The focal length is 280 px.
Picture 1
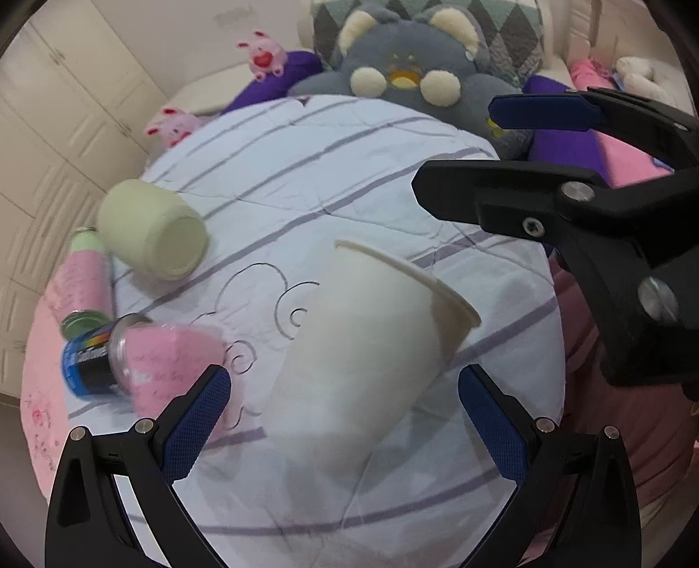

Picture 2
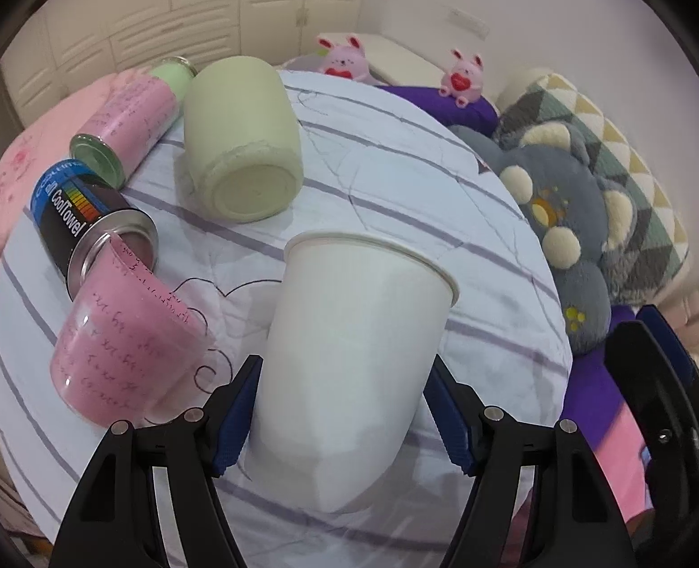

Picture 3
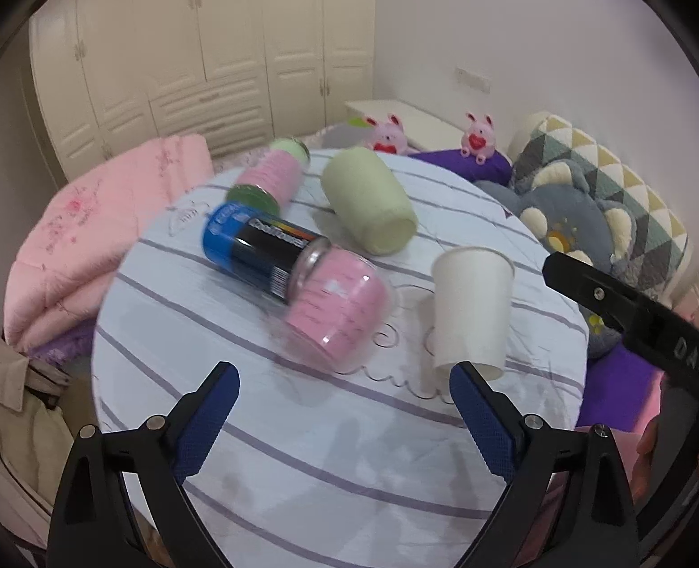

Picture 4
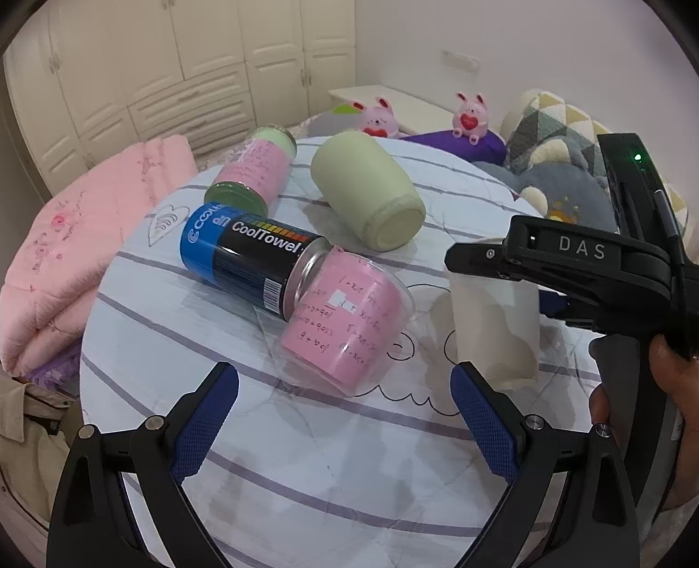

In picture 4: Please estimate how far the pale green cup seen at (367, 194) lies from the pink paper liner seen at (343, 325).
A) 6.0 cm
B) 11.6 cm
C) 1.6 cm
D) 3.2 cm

B

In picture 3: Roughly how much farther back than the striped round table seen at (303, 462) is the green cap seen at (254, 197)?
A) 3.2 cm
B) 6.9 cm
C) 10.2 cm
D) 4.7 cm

C

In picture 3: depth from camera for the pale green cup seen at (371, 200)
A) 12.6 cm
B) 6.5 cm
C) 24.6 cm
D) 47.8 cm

C

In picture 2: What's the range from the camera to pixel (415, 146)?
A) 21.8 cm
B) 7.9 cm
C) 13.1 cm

A

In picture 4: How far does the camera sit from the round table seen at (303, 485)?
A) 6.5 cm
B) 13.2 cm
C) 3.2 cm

B

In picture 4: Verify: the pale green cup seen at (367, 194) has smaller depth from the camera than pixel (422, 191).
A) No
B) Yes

B

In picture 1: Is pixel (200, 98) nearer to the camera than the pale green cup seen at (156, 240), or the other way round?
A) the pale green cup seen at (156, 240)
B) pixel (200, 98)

A

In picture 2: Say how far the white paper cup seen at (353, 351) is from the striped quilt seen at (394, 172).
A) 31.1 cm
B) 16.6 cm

B

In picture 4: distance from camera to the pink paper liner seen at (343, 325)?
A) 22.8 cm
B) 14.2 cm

B

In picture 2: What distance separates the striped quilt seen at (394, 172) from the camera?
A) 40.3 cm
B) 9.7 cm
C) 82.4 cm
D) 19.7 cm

D

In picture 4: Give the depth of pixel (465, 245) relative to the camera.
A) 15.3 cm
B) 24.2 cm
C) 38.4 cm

A

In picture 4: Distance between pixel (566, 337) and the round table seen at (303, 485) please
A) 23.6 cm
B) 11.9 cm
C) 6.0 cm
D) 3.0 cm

A

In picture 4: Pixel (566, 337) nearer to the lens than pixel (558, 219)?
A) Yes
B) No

A

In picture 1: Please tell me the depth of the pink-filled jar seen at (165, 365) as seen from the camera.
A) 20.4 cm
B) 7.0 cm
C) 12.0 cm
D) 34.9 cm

C

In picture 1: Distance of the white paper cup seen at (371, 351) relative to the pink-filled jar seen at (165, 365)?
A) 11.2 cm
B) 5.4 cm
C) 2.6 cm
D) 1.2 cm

A

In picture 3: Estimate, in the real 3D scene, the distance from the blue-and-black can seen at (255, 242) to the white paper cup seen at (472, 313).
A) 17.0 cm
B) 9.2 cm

A

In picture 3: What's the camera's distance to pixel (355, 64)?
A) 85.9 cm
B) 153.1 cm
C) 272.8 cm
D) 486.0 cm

B

